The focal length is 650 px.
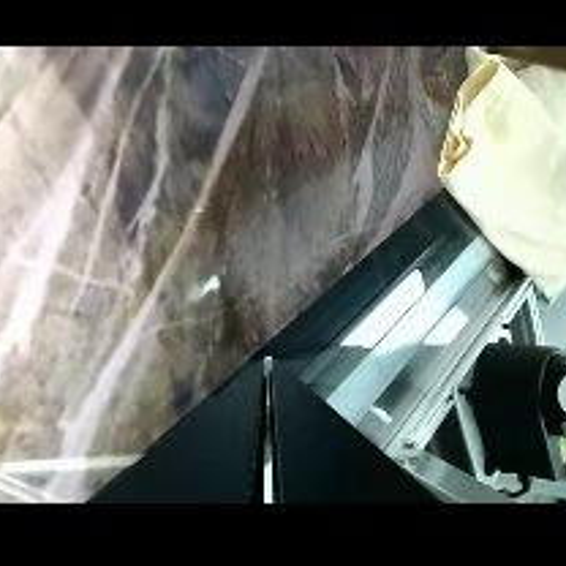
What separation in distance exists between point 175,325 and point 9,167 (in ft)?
0.476

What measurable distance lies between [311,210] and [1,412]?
29.0 centimetres

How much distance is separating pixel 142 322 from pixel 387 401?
29.4 cm

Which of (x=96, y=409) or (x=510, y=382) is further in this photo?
(x=510, y=382)

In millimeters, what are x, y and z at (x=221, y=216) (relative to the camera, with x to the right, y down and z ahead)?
(-43, -47, 462)

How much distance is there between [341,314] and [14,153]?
31.5cm

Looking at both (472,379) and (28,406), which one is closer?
(28,406)

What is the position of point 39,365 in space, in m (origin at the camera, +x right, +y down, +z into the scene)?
(-0.134, 0.046, 0.357)

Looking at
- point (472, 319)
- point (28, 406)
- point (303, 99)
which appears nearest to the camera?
point (28, 406)

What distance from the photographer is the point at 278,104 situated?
0.505 metres

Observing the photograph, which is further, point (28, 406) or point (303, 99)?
point (303, 99)

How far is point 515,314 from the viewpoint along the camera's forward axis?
2.686 feet

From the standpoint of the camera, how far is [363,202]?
592mm

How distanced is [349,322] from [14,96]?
1.117 feet

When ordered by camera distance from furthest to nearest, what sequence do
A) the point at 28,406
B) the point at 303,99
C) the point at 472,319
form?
the point at 472,319 → the point at 303,99 → the point at 28,406

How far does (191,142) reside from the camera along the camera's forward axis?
440 mm

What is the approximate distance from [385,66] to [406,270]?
19.6 centimetres

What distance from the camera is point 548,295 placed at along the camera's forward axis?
33.79 inches

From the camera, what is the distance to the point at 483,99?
0.698 m

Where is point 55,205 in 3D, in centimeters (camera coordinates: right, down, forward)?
(-12.8, -4.4, 36.5)

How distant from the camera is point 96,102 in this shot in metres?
0.384

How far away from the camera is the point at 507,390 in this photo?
2.187 feet

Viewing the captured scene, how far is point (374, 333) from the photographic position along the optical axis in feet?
1.969
